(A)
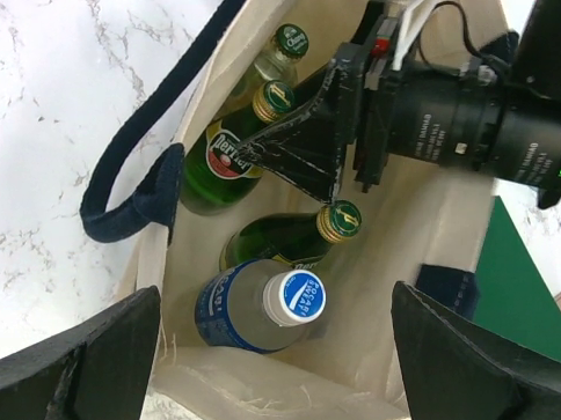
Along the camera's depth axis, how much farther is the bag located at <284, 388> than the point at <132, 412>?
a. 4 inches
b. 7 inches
a

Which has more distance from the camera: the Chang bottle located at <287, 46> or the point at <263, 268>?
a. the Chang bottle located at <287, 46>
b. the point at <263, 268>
a

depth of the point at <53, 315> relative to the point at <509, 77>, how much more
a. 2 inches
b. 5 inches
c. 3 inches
b

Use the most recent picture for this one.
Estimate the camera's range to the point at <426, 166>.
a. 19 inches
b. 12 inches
b

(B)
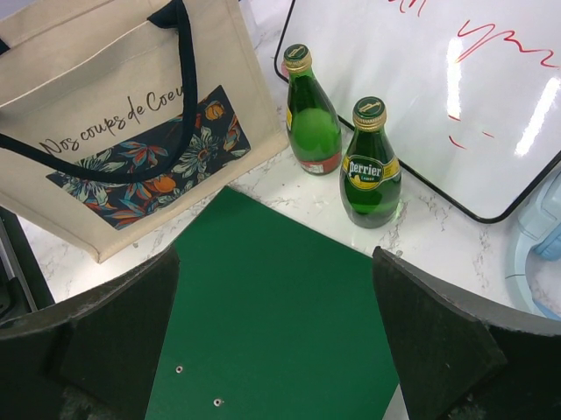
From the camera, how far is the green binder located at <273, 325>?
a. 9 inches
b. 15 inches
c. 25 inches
b

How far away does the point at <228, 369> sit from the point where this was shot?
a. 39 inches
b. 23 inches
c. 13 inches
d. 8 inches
c

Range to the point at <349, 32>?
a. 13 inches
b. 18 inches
b

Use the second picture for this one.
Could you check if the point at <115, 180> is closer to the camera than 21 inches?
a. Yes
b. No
a

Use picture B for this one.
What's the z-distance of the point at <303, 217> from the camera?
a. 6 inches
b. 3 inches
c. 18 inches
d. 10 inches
c

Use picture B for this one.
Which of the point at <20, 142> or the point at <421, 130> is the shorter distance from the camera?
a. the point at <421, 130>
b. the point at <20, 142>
b

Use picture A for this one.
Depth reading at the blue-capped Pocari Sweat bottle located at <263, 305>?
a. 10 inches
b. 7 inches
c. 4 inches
a

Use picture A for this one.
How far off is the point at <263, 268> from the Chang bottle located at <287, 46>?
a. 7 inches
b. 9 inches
a

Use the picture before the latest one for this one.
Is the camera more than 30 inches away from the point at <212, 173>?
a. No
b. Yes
a

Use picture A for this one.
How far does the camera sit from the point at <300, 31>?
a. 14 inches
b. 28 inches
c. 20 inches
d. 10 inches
a

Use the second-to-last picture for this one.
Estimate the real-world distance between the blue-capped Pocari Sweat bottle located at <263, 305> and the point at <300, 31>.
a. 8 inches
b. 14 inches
a

